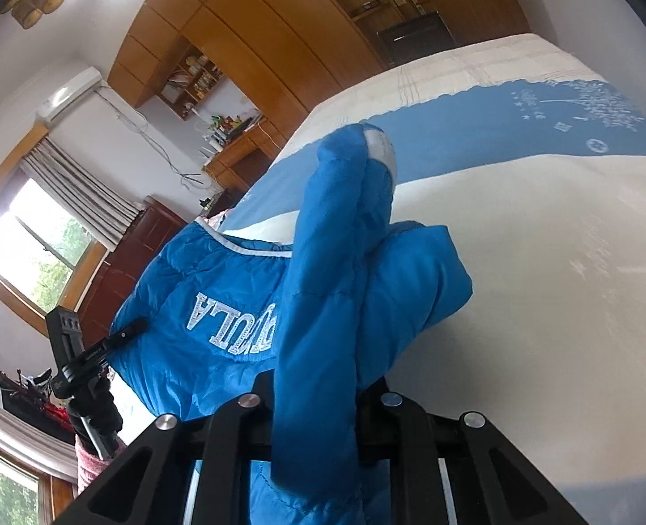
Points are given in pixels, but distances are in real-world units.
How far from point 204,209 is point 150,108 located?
1501mm

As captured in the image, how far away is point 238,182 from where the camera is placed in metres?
2.917

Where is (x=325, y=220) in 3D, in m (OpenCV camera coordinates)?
(0.001, -0.015, 0.097)

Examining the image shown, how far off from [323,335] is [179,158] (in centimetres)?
330.1

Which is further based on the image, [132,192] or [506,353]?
[132,192]

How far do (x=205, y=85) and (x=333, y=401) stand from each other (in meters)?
3.281

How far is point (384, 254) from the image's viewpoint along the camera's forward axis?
0.105 metres

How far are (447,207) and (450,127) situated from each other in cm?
20.1

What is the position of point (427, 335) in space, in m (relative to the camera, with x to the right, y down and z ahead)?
(0.089, 0.060, 0.211)

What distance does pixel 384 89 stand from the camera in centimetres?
69.4

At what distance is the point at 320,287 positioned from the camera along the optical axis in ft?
0.286

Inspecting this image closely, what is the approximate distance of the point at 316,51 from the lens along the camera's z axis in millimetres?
1592

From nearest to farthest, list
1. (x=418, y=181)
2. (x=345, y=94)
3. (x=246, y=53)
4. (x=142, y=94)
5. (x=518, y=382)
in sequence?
(x=518, y=382) < (x=418, y=181) < (x=345, y=94) < (x=246, y=53) < (x=142, y=94)

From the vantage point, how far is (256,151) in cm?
261.3

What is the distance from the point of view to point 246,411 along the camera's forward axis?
7.0 centimetres

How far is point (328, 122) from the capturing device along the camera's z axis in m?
0.768

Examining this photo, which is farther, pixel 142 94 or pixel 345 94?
pixel 142 94

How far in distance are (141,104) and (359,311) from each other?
3574mm

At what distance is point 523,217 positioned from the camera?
8.41 inches

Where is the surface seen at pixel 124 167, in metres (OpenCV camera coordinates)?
(-2.049, -1.019, 2.149)

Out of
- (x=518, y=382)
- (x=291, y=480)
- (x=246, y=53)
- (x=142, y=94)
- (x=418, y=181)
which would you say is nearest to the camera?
(x=291, y=480)

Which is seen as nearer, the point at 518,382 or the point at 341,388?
the point at 341,388

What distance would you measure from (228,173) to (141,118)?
132.6 centimetres
